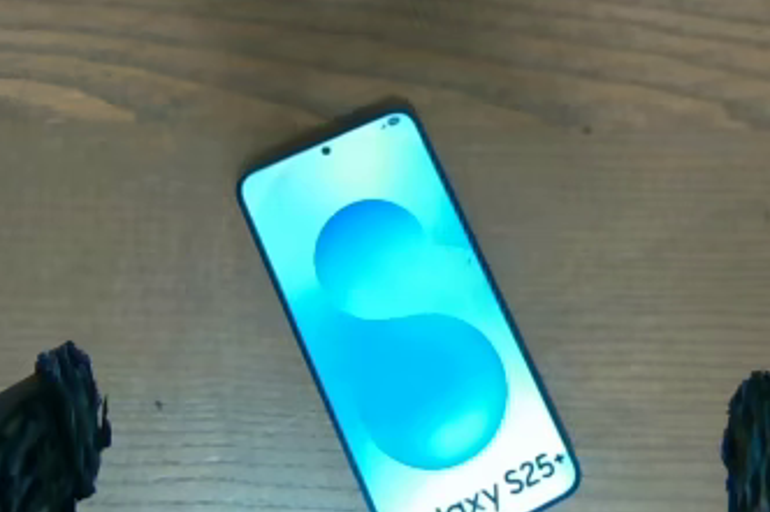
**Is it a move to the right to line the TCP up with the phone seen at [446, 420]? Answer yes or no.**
Yes.

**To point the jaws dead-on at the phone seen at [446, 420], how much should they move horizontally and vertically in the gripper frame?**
1.2 centimetres to the right; 13.6 centimetres down.

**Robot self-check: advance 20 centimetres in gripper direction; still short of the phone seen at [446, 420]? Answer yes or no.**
No.

